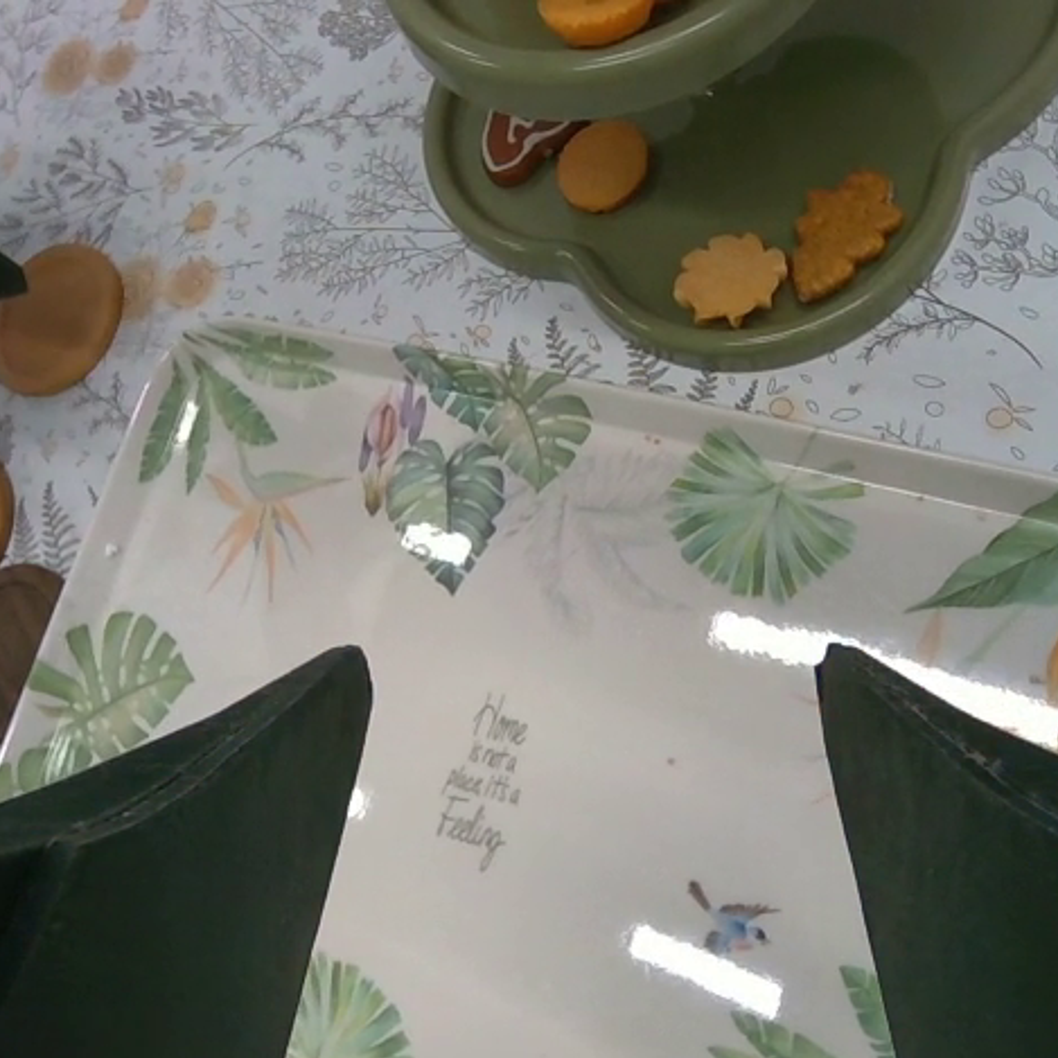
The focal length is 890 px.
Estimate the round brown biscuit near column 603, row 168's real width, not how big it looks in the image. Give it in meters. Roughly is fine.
It's about 0.04 meters across.

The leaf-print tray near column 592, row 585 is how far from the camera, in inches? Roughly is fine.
Maybe 14 inches.

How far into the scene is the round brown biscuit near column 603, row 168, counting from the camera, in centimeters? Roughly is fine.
I'd say 38 centimeters.

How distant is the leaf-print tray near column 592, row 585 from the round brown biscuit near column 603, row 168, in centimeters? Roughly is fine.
Looks like 18 centimeters.

